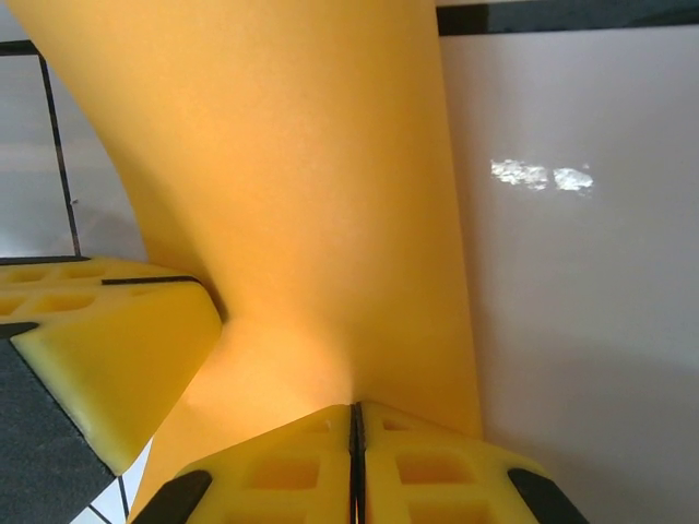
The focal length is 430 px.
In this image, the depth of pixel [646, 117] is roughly 5cm.
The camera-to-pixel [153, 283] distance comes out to 10cm.
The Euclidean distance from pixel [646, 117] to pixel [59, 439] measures 11cm.
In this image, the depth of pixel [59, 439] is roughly 8cm.
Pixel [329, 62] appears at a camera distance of 7cm.
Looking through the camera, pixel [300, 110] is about 7cm away.
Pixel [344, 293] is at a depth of 8cm.
